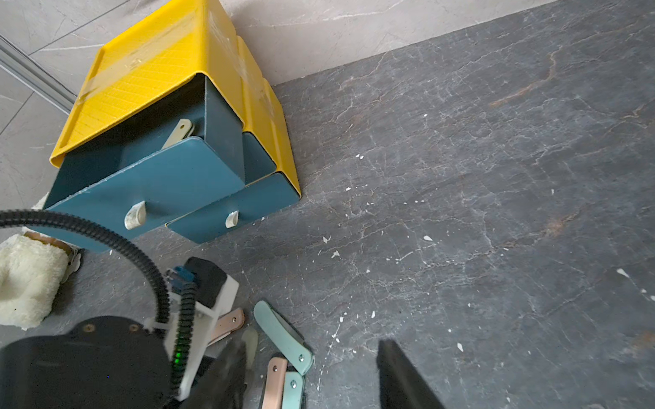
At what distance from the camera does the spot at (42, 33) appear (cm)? Around 52.5 cm.
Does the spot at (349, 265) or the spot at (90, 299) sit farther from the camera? The spot at (90, 299).
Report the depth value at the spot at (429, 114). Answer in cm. Around 41.8 cm.
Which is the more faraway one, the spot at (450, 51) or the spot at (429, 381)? The spot at (450, 51).
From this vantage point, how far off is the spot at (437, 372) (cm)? Around 28.3 cm.
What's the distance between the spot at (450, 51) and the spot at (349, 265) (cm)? Around 36.1 cm.
